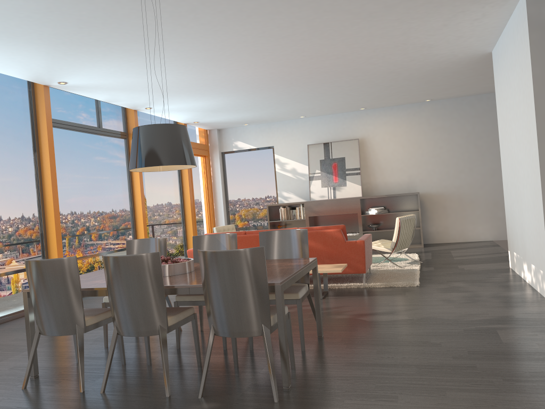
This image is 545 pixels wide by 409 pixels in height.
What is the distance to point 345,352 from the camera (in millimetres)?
3766

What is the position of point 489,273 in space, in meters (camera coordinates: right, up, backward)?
(3.00, -1.01, -6.52)

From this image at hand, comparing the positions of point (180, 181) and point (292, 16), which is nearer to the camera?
point (292, 16)

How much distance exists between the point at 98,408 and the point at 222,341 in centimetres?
124

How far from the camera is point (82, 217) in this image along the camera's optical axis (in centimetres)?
751

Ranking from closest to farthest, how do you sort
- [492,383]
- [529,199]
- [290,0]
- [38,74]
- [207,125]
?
[492,383]
[290,0]
[529,199]
[38,74]
[207,125]

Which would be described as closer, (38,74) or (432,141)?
(38,74)

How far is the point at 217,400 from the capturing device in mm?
3046

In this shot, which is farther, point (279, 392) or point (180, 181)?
point (180, 181)

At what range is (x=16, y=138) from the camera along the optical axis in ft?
21.0

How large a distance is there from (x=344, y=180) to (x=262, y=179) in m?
2.14

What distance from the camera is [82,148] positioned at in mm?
7644

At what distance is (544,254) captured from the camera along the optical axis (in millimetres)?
4847

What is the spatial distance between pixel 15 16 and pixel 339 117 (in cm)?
776

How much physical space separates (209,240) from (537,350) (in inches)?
116

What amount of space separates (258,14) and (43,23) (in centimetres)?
209

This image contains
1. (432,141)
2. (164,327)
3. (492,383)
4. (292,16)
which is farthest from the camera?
(432,141)

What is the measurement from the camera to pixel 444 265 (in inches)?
295

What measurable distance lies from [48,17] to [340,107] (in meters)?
6.91

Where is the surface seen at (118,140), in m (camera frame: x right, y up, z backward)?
(-2.80, 1.09, -8.59)

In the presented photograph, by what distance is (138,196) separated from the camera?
881cm

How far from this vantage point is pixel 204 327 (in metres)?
4.91

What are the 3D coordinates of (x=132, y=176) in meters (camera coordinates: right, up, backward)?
(-2.62, 0.46, -8.83)
